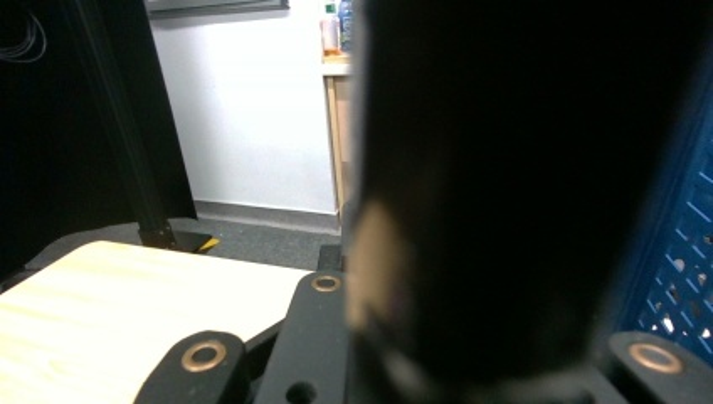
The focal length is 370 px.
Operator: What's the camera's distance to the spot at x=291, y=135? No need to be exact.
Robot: The distance between the camera and the spot at x=291, y=135 comes out to 1.5m.
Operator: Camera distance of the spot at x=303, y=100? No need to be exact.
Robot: The z-distance from the camera to the spot at x=303, y=100 is 1.4m.
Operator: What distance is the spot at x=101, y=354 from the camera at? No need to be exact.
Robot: The range from the camera to the spot at x=101, y=354 is 0.3m.
